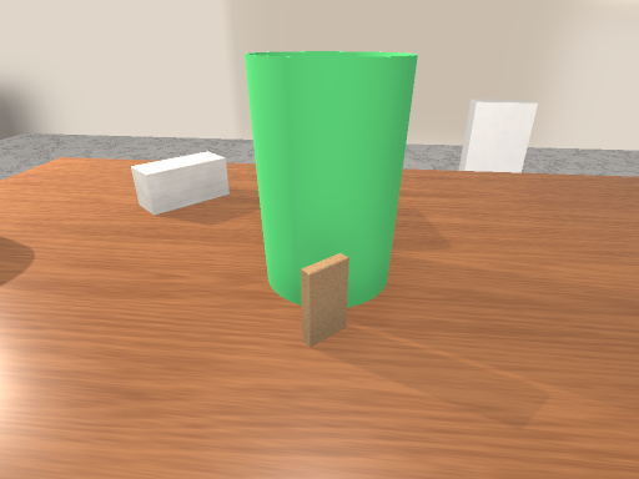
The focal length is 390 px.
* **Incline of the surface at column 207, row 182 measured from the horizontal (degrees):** 90
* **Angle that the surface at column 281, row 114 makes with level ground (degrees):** 88
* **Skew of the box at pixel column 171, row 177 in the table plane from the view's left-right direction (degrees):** 44
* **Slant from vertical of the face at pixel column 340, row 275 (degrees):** 0
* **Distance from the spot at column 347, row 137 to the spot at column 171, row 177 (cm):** 31.3
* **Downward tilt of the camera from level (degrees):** 27
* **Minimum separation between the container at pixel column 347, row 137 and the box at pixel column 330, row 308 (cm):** 1.5
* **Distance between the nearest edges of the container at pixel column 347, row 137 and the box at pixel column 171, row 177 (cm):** 18.8
